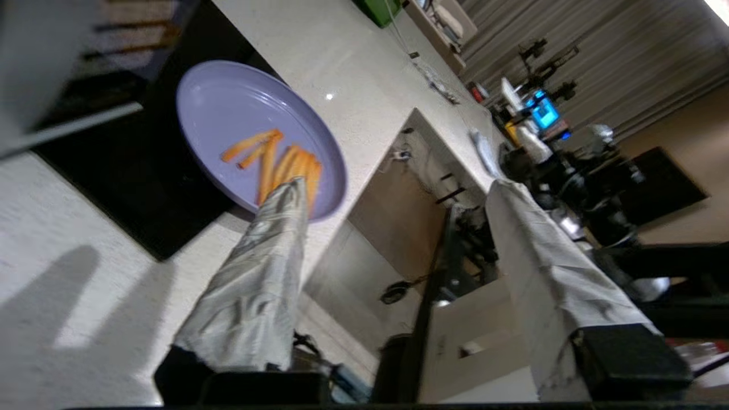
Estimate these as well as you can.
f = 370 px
| the plate observed depth | 15.0 inches. |
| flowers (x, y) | No flowers in view. |
